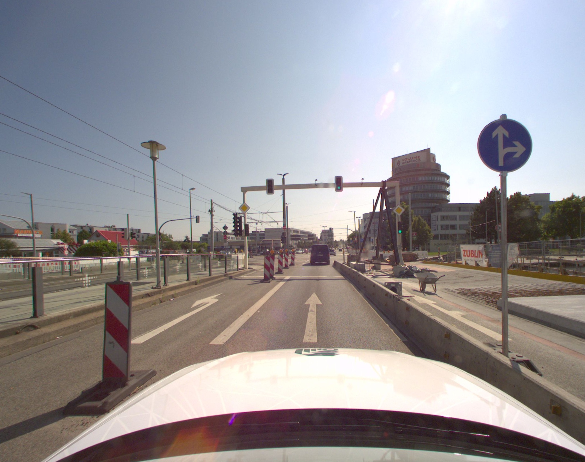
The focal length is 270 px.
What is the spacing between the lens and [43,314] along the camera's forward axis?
520cm

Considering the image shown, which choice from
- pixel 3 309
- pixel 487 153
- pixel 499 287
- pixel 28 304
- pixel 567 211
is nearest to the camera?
pixel 487 153

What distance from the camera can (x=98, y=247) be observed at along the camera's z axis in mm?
36946

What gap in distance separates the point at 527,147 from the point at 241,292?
862 centimetres

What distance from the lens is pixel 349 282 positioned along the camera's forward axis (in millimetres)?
11508

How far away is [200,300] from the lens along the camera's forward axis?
8209 millimetres

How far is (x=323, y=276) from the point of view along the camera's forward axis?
1415 centimetres

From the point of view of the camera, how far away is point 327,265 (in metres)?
23.3

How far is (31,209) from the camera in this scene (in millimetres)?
34177

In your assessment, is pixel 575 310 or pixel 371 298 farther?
pixel 371 298

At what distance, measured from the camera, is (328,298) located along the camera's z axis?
787 centimetres

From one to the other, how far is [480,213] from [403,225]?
17052mm

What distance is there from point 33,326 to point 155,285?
466 cm

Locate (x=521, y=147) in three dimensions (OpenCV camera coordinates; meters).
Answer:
(2.56, -0.91, 2.83)

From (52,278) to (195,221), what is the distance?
84.7ft

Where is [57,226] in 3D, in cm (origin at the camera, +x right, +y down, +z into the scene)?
(-7007, -91, 8561)

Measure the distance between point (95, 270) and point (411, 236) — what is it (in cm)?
4925

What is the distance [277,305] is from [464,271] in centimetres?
1281

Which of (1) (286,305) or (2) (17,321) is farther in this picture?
(1) (286,305)

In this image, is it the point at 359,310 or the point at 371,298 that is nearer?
the point at 359,310

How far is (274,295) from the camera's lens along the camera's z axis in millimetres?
8670

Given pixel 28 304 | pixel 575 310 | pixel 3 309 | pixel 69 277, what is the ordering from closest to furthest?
pixel 575 310 < pixel 3 309 < pixel 28 304 < pixel 69 277

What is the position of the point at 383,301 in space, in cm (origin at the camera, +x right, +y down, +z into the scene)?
(224, 172, 624)
